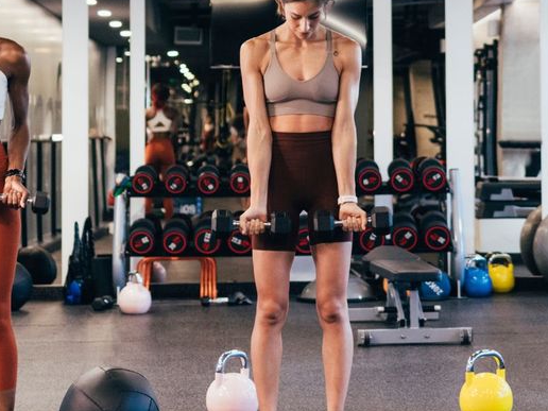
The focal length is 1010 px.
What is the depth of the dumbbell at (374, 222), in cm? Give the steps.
Edge pixels: (308, 224), (392, 220)
Actual span ~ 23.7 cm
Span in pixels = sqrt((392 - 308)**2 + (224 - 220)**2) = 84 px
Depth = focal length * actual span / span in pixels = 1010 * 23.7 / 84 = 285.0 cm
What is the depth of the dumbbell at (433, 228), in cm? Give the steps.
Edge pixels: (435, 209), (435, 252)
Actual span ~ 27.6 cm
Span in pixels = 252 - 209 = 43 px
Depth = focal length * actual span / span in pixels = 1010 * 27.6 / 43 = 648.3 cm
